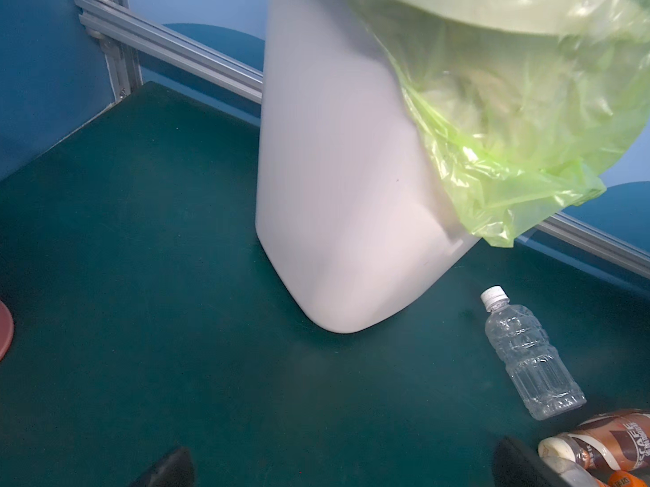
(1) am i left of the bottle near (547, 387)
a. Yes
b. No
Solution: a
(2) How far away does the bottle near (547, 387) sit from the point where this was shot?
a. 33.8cm
b. 57.2cm
Solution: a
